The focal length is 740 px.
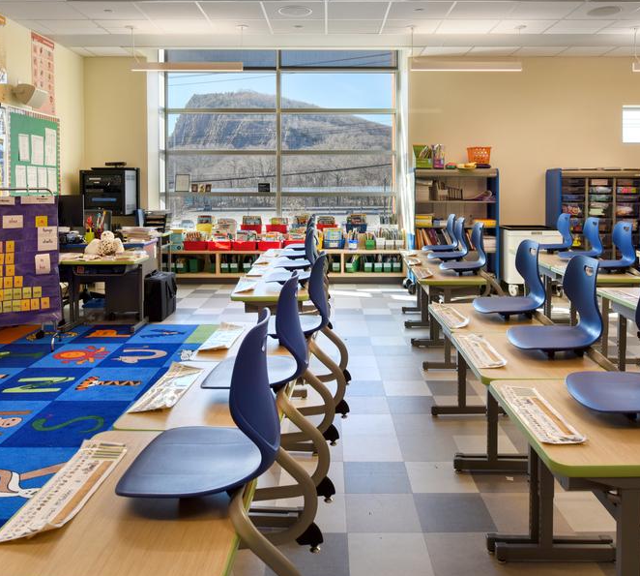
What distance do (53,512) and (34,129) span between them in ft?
28.2

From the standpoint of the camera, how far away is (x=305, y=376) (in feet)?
10.6

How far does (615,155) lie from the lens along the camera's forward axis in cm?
1097

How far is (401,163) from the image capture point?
37.7ft

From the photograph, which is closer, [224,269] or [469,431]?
[469,431]

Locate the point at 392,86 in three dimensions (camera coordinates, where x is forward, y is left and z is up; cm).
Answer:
(1170, -114, 317)

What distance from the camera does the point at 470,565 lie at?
2.78 metres

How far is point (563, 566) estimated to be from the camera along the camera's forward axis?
108 inches

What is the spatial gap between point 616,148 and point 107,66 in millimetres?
7692

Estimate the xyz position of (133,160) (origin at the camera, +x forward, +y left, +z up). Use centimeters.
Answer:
(1127, 278, 191)

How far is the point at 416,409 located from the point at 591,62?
8.10m

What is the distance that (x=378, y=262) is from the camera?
1119cm

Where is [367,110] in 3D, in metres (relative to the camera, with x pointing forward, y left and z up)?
(11.69, -0.76, 2.79)

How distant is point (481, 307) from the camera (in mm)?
3947

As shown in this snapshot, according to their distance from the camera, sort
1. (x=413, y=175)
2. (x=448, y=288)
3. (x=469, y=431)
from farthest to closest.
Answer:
(x=413, y=175), (x=448, y=288), (x=469, y=431)

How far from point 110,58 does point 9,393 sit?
728cm

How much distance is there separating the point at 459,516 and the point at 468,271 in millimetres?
3138

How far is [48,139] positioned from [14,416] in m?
5.99

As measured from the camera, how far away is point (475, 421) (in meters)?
4.56

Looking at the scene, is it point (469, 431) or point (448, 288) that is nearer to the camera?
point (469, 431)

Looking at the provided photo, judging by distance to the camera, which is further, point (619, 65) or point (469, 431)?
point (619, 65)

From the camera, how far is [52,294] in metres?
6.76

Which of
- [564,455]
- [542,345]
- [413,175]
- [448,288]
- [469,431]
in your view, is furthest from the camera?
[413,175]
